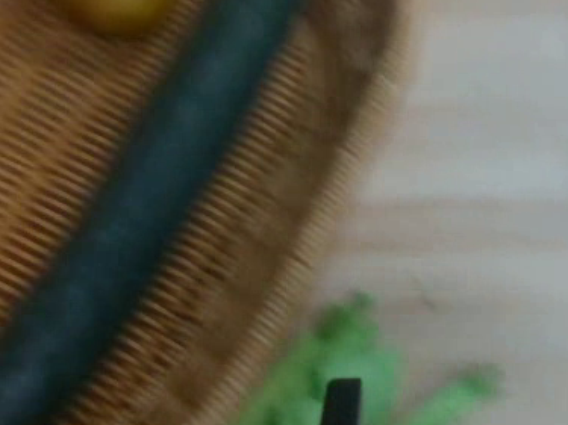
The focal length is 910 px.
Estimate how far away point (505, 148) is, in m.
0.424
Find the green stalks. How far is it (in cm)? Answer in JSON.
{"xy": [300, 406], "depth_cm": 36.1}
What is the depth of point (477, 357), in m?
0.379
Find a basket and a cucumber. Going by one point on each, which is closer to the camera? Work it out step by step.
Basket: pixel (15, 106), depth: about 40.9 cm
Cucumber: pixel (123, 244), depth: about 33.9 cm
Compare the depths: 33.9 < 40.9
Closer to the camera: cucumber
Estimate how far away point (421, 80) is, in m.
0.439
